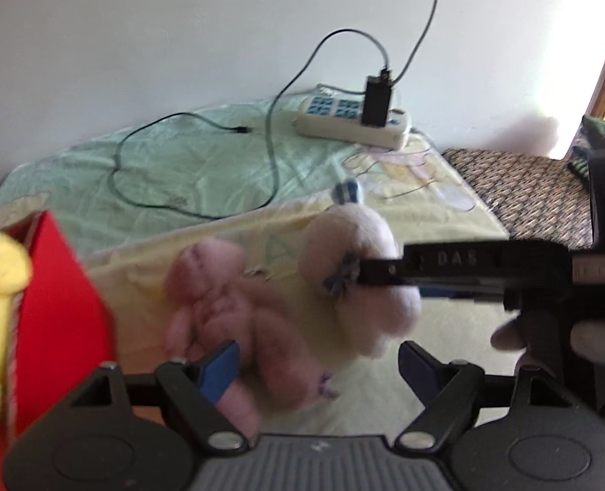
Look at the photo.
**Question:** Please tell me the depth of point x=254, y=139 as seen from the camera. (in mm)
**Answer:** ~456 millimeters

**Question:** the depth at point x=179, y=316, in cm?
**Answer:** ~21.9 centimeters

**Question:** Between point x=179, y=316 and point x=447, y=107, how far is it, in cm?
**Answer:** ~72.8 centimeters

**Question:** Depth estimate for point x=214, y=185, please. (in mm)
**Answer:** ~383 millimeters

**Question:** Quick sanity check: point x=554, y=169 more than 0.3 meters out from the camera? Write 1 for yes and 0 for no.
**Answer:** 1

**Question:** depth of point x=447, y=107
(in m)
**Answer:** ~0.669 meters

